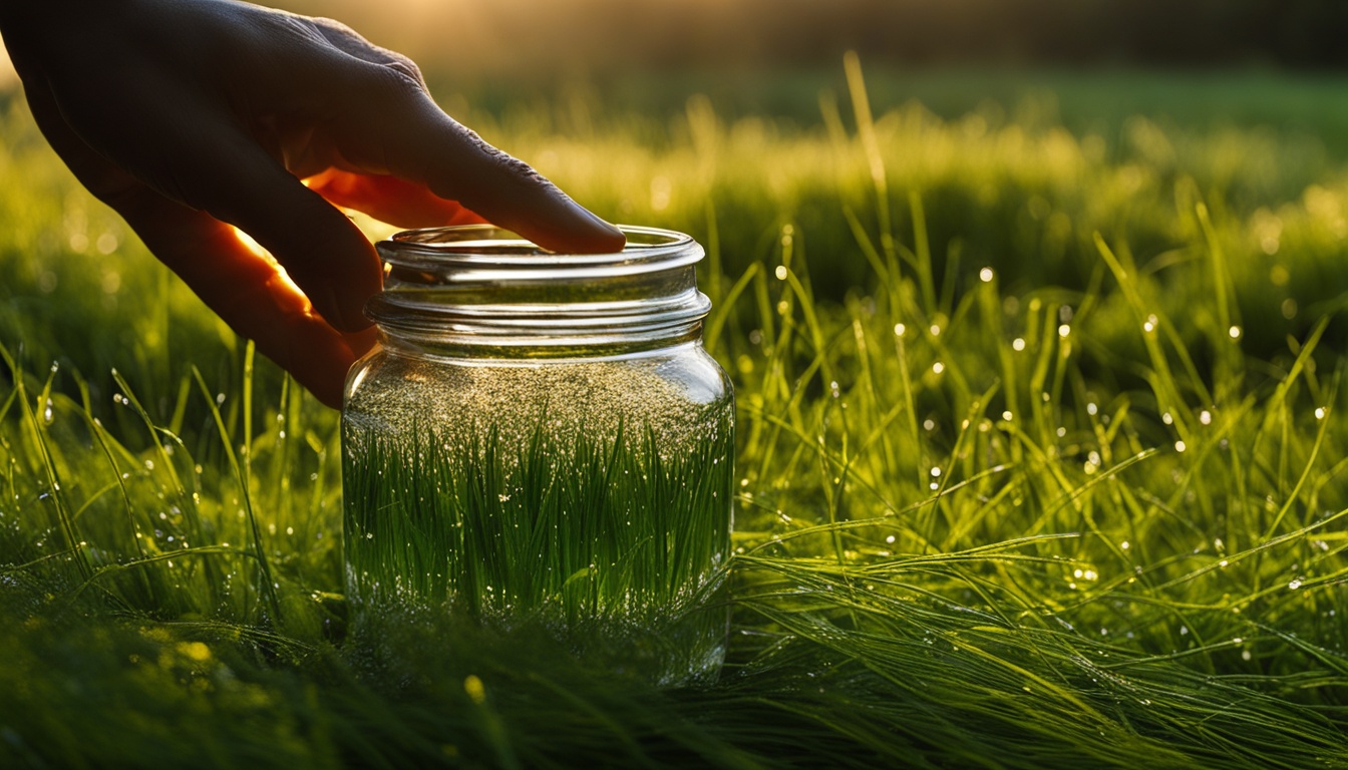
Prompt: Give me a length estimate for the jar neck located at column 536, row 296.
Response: 80 millimeters

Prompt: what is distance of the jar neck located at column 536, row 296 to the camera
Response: 460 millimeters

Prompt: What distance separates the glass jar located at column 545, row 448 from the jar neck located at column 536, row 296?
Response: 37 millimeters

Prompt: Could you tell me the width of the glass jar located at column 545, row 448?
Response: 100 millimeters

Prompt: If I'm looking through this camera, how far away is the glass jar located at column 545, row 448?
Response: 455 millimeters

